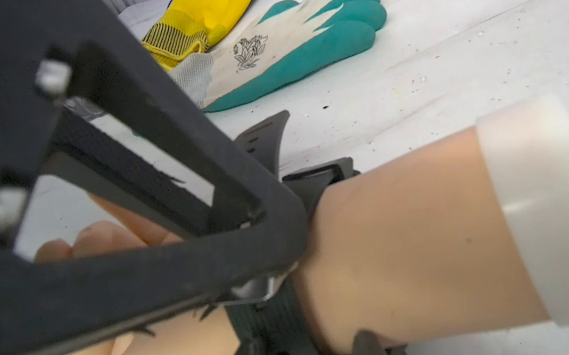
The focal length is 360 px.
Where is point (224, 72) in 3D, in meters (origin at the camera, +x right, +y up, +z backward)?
(-0.051, 0.086, -0.307)

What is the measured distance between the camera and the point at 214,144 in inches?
3.19

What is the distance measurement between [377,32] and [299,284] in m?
0.238

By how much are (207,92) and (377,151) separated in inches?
6.15

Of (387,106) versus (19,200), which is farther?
(387,106)

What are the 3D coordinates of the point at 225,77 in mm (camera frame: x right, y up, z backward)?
(-48, 78, -295)

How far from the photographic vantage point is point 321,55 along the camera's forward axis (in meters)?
0.263

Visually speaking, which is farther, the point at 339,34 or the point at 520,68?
the point at 339,34

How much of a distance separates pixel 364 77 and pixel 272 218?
187mm

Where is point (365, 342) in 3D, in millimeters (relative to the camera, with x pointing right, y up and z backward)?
(20, -37, -90)

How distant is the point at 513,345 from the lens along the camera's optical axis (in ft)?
0.398

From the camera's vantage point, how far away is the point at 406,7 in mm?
289

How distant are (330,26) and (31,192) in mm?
247

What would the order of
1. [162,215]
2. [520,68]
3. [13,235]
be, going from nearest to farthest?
[13,235] → [162,215] → [520,68]

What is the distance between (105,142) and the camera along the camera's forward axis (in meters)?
0.098

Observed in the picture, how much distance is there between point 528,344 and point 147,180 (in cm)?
13.2

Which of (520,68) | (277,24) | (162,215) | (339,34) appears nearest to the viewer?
(162,215)

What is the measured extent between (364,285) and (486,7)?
24.6cm

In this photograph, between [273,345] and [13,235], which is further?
[273,345]

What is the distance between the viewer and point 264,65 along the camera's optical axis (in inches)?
11.09

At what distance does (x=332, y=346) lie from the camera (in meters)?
0.100

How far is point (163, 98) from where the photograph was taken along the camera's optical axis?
7.4 cm

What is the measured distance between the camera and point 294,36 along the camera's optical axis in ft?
0.923
